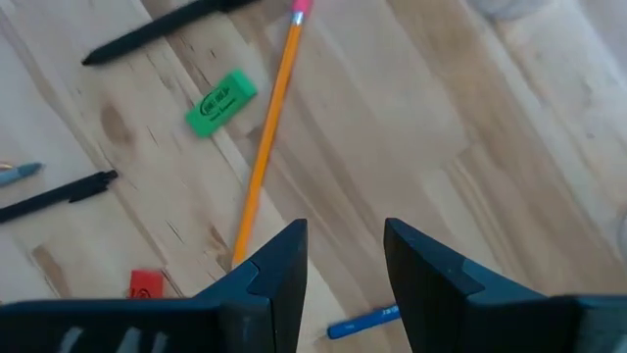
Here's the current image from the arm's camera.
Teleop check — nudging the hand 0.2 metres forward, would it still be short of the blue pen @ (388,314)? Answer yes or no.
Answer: no
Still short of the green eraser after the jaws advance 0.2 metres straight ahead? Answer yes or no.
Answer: no
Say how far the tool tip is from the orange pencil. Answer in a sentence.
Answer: I estimate 0.139 metres.
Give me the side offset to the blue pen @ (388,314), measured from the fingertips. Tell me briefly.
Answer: About 0.035 metres right, I think.
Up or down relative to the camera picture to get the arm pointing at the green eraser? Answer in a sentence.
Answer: Shift up, then it points at the green eraser.
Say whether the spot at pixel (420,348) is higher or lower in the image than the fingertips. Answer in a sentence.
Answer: The spot at pixel (420,348) is lower in the image.
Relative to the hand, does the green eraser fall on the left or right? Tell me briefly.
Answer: left
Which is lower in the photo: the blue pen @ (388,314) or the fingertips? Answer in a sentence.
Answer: In the photo, the blue pen @ (388,314) appears lower than the fingertips.
